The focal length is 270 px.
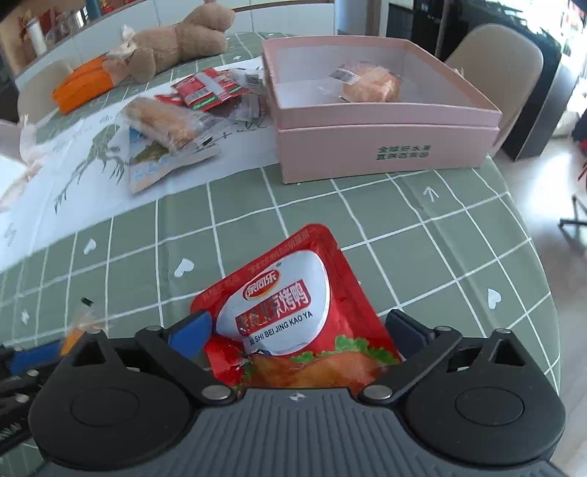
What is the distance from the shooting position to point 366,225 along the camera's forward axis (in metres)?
0.192

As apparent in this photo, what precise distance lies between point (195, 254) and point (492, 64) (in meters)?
1.027

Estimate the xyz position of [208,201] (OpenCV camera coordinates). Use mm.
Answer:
(-71, -37, 211)

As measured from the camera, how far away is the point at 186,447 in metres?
0.038

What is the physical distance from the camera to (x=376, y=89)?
0.251 m

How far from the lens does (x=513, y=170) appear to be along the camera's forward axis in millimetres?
1338

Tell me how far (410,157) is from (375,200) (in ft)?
0.169

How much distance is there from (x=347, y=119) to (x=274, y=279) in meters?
0.122

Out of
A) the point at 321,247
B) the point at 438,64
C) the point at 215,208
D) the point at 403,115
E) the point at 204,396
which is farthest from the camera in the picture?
the point at 438,64

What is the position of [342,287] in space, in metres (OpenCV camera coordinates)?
(0.021, 0.019, 0.124)

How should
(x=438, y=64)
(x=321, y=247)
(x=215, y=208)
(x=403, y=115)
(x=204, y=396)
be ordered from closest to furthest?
(x=204, y=396), (x=321, y=247), (x=403, y=115), (x=215, y=208), (x=438, y=64)

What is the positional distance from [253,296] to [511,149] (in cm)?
208.9

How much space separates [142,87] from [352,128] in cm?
43.3

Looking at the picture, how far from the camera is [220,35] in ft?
1.290

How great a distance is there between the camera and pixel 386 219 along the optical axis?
0.637 ft

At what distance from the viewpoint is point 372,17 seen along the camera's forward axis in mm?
2132

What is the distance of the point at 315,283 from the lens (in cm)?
11.6

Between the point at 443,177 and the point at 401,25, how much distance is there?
2.177 meters

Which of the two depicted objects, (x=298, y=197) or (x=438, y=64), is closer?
(x=298, y=197)

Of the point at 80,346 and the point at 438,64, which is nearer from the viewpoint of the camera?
the point at 80,346

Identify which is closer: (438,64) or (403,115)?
(403,115)

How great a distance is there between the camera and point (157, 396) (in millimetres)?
50

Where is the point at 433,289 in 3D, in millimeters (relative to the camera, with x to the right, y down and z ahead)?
(90, 28, 164)
